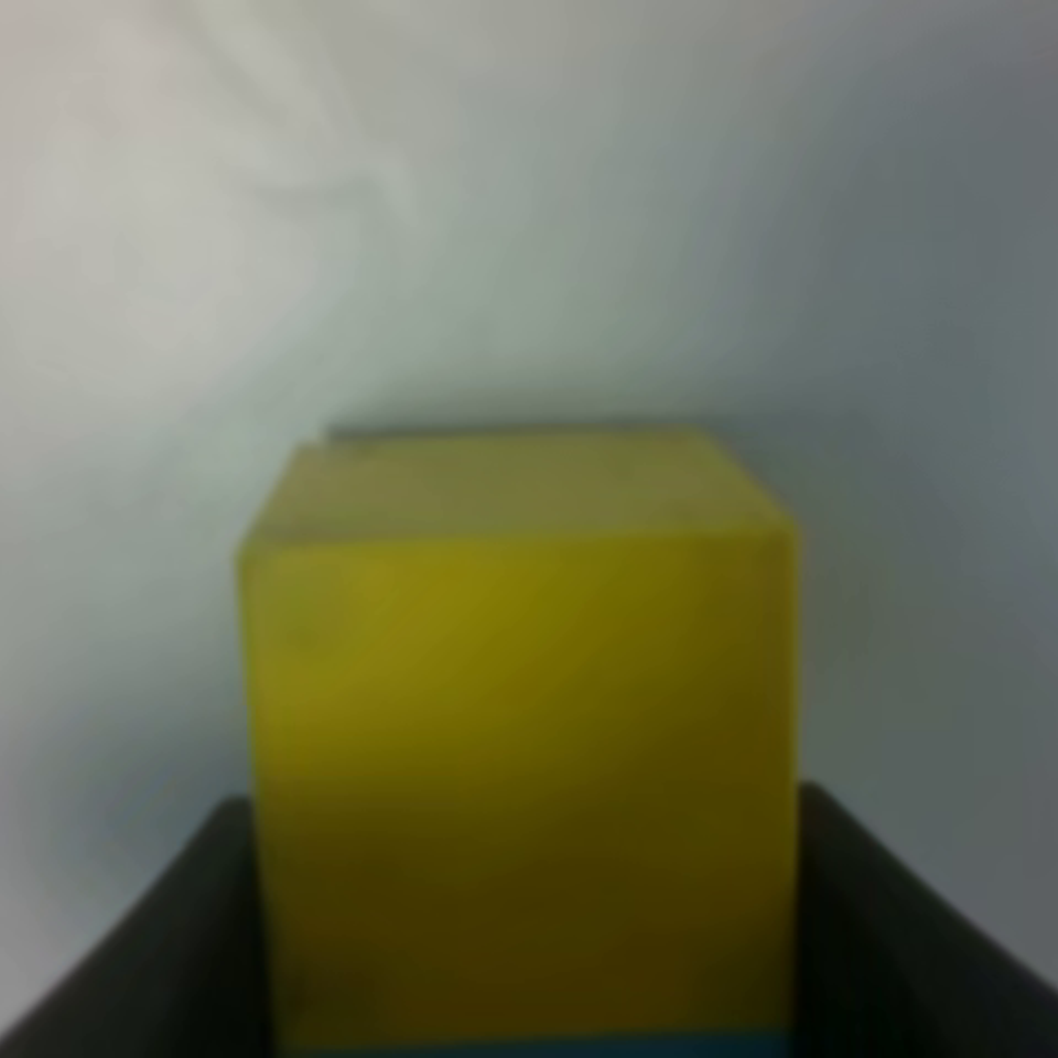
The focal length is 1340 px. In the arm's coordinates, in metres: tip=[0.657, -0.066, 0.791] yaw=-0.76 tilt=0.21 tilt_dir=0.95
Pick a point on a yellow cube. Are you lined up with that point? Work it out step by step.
Yellow cube: at (523, 730)
Going straight down, the gripper lands at: (490, 865)
Error right in the image ≈ 0.002 m
Error up in the image ≈ 0.017 m
Image right, in the arm's axes = (cos(yaw), sin(yaw)) = (cos(-0.76), sin(-0.76)) = (0.725, -0.689)
Image up, in the arm's axes = (-sin(yaw), cos(yaw)) = (0.689, 0.725)
Move = error right * image right + error up * image up = 0.002 * (0.725, -0.689) + 0.017 * (0.689, 0.725) = (0.013, 0.011) m
New position = tip + move = (0.657, -0.066) + (0.013, 0.011) = (0.670, -0.055) m
Distance to move = sqrt(0.013^2 + 0.011^2) = 0.017 m
Lined up (within 0.02 m)? 0.017 < 0.02, so yes
